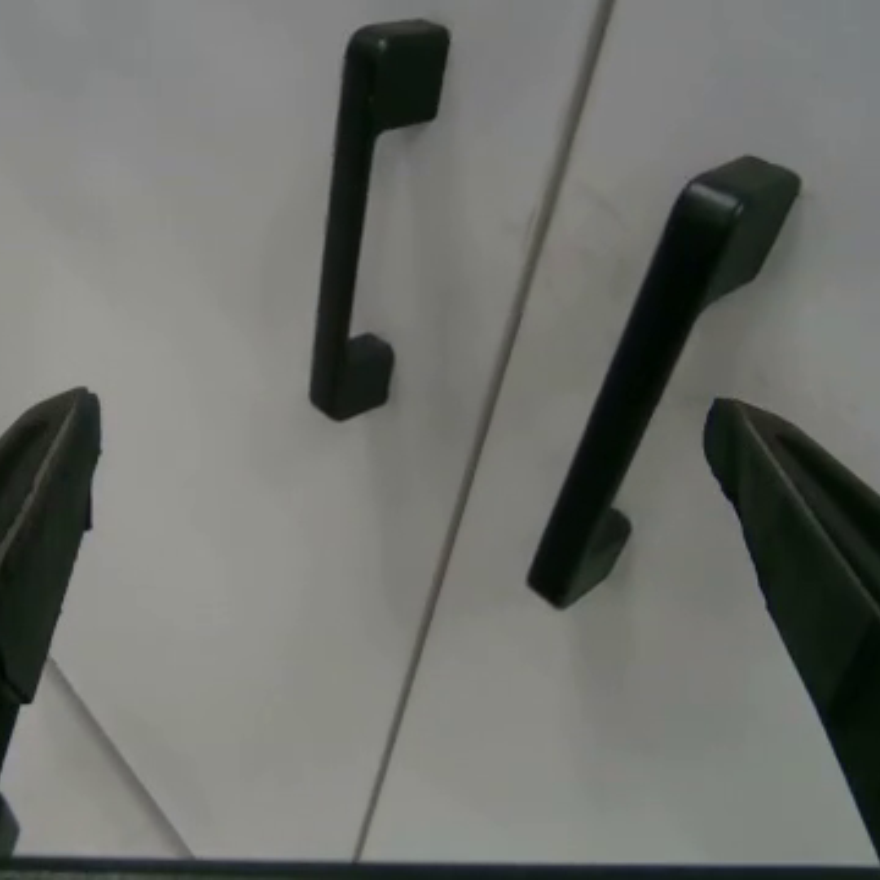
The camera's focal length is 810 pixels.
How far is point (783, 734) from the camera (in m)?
0.174
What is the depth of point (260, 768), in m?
0.408
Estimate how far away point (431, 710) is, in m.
0.274
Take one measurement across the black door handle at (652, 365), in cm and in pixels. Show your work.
Physical span ≈ 9.8 cm
Edges: (540, 593), (755, 159)
Span in the image = √((755 - 540)² + (593 - 159)²) = 484 px
